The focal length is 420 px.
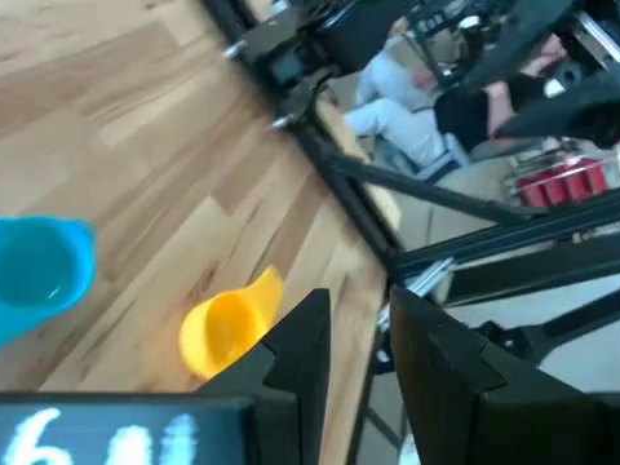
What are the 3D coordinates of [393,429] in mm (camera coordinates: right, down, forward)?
(405, 955, 1996)

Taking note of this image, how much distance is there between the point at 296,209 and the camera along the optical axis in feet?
1.797

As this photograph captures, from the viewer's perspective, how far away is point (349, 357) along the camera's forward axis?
21.24 inches

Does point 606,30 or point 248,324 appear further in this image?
point 248,324

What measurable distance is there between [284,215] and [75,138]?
0.822 feet

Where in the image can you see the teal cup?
(34, 264)

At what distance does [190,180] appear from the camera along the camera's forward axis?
0.419 meters

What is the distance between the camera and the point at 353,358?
0.547 meters

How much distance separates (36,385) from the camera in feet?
0.864

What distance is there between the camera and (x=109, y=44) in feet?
1.275

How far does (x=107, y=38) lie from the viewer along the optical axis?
39.0 centimetres

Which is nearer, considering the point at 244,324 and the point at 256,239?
the point at 244,324

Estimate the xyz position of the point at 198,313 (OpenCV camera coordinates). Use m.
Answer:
(-0.092, 0.067, 0.350)

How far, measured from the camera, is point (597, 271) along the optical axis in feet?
8.365

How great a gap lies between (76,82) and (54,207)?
4.53 inches

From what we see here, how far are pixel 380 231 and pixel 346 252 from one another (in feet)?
0.316

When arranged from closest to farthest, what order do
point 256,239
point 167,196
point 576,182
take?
1. point 167,196
2. point 256,239
3. point 576,182

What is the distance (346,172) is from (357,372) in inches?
10.96
